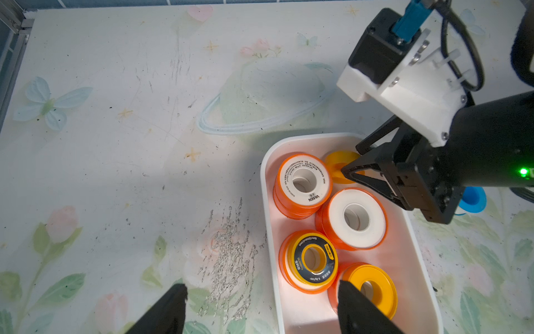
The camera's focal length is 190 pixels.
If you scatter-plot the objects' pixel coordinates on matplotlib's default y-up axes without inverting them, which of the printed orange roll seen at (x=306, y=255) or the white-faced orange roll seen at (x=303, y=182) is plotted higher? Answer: the printed orange roll
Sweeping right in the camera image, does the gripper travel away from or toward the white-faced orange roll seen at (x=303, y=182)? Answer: toward
